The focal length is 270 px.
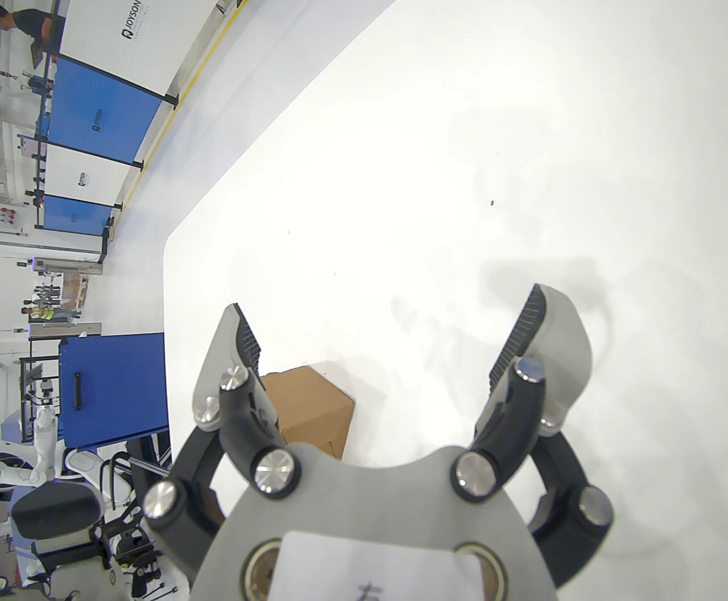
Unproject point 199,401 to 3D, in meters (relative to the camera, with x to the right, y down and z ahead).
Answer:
(-0.054, 0.034, 0.082)

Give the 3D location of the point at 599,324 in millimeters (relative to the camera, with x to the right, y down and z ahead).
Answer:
(134, 19, 163)

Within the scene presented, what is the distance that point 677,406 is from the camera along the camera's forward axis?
13.9cm

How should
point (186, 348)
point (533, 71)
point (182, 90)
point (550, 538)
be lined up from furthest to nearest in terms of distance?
1. point (182, 90)
2. point (186, 348)
3. point (533, 71)
4. point (550, 538)

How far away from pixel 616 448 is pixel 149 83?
173.69 inches

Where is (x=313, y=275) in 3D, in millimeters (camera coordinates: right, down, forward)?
(-70, -20, 321)

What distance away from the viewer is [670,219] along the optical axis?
0.145 meters

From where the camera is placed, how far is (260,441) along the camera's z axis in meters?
0.070

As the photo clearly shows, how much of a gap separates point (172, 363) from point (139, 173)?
4.980 metres

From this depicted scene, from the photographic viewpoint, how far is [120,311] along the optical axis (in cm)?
365.1

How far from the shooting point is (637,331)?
152 mm

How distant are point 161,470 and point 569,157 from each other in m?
1.872

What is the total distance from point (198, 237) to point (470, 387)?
0.572 meters

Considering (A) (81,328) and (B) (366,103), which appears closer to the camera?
(B) (366,103)

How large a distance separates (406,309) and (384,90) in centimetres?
22.2

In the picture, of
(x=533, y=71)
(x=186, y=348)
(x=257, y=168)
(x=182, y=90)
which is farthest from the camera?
(x=182, y=90)

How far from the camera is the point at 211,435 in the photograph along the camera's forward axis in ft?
0.255

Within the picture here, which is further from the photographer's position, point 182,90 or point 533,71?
point 182,90

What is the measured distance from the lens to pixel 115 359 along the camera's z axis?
1.039 m

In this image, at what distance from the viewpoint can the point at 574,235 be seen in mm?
174

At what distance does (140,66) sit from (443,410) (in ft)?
13.684

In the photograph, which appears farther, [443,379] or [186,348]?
[186,348]

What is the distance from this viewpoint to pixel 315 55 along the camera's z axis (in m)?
1.422
